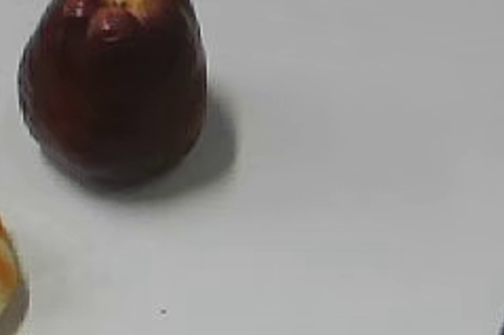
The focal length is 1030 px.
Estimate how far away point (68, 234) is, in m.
0.380
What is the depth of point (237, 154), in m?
0.403
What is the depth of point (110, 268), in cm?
37.2
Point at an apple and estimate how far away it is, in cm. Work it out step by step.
Location: (114, 57)
Endpoints: (20, 72), (205, 72)
Size in pixels = 205 - 20 = 185 px
True size ≈ 6.6 cm
Depth = focal length × true size / size in pixels = 1030 × 6.6 / 185 = 36.7 cm
